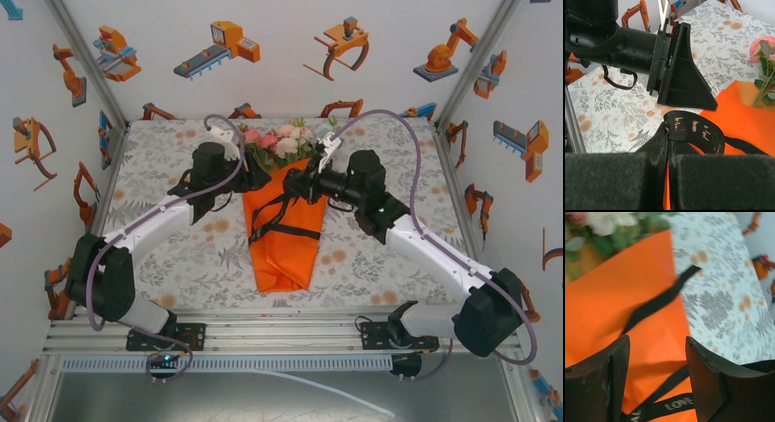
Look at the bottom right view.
Operator: The paper at (605, 308) is to the right of the end effector, true? (Y/N)
Robot: N
Operator: Along the approach direction, how far must the gripper still advance to reach the paper at (605, 308)?
Robot: about 3.7 inches
